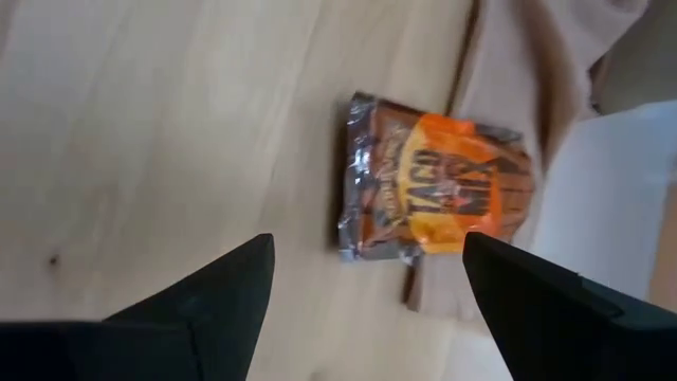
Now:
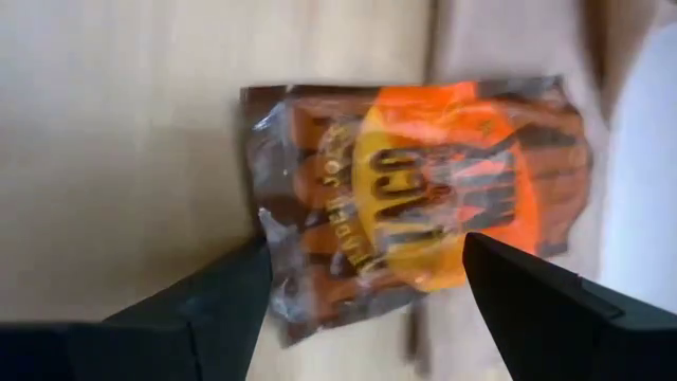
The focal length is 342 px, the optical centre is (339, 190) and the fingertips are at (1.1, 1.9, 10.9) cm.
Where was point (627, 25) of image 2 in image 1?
[563, 114]
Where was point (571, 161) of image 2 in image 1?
[523, 185]
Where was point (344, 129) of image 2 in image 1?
[400, 132]
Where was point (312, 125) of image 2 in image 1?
[383, 124]
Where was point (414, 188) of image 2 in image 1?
[432, 178]
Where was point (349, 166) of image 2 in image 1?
[398, 155]
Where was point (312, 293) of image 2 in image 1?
[360, 234]
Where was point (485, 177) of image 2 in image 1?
[472, 181]
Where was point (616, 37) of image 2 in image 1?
[556, 120]
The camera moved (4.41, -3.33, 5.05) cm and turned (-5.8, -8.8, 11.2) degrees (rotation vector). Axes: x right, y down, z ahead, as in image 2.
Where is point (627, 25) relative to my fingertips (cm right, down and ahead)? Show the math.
Same point in image 1: (563, 114)
Lens distortion: small, but the parallax is too slight for a reliable depth
Depth by eye ≈ 14.1 cm
Right of the camera ≈ 12.0 cm
Down from the camera ≈ -6.9 cm
Offset = (right, down, depth) - fingertips = (12.0, -6.9, 14.1) - (1.1, 1.9, 10.9) = (10.9, -8.8, 3.2) cm
Is that point where the fingertips would close? no
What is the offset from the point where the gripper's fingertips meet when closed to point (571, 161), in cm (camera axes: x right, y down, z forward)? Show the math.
Same point in image 1: (523, 185)
Lens distortion: small
With the camera's turn undone = (523, 185) rotated by (5.8, 8.8, -11.2) degrees = (591, 103)
Parallax in y = 103 - 161 = -58 px
Pixels from centre = 103 - 190 = -87 px
Depth = (focal length * move down - pixels from centre * move ahead) / parallax = (342 * (-3.33) - (-87) * 5.05) / (-58) = (-1138.86 - (-439.35)) / (-58) = -699.51 / (-58) = 12.1 cm
Right of the camera = (x - centre x) * depth / focal length = (571 - 339) * 12.1 / 342 = 8.2 cm
Down from the camera = (y - centre y) * depth / focal length = (161 - 190) * 12.1 / 342 = -1.0 cm
Offset = (right, down, depth) - fingertips = (8.2, -1.0, 12.1) - (1.1, 1.9, 10.9) = (7.1, -2.9, 1.2) cm
Is that point where the fingertips would close? no
